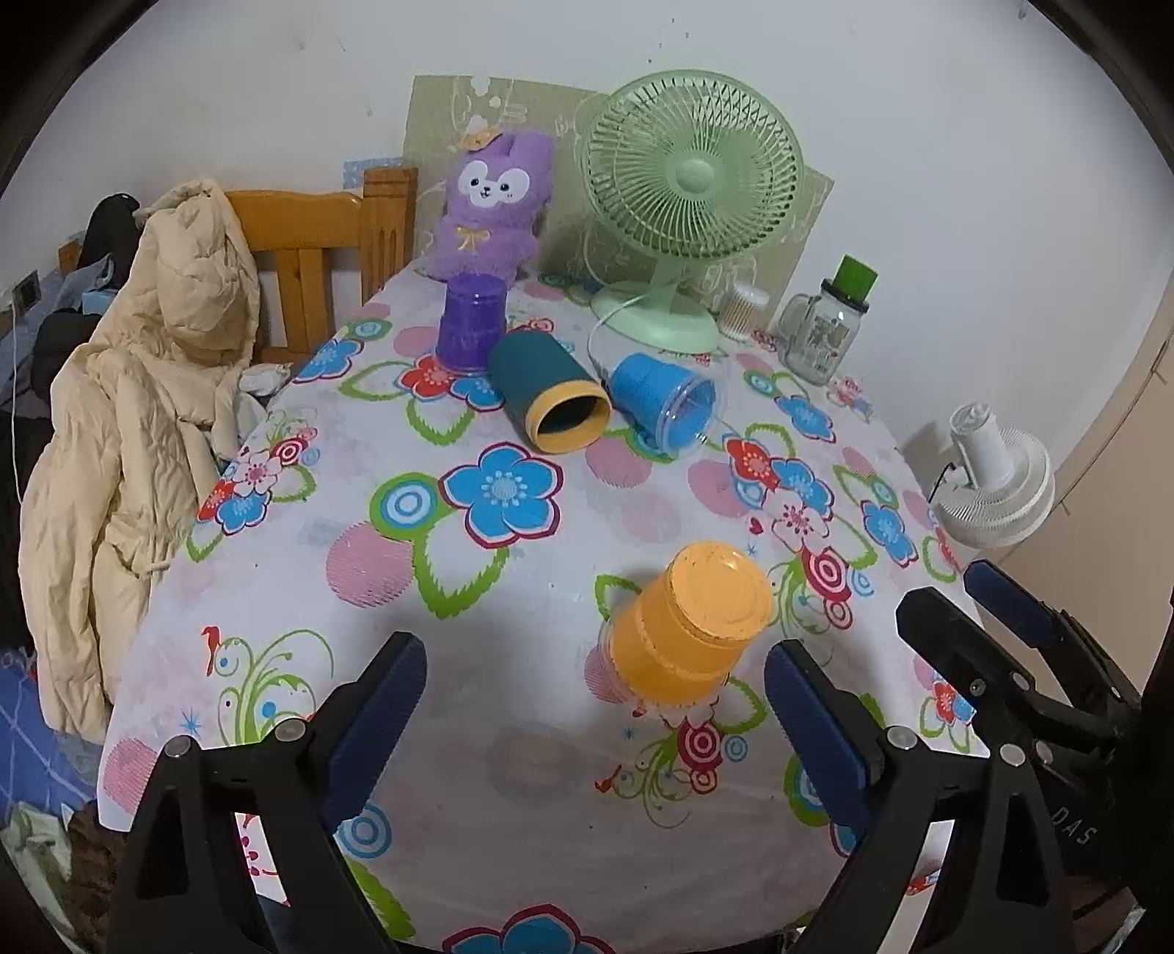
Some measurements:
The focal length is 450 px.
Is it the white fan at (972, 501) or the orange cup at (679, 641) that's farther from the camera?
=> white fan
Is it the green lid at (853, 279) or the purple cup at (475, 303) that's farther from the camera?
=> green lid
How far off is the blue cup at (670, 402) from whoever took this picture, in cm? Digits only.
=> 33.1
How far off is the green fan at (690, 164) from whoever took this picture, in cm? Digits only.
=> 30.8
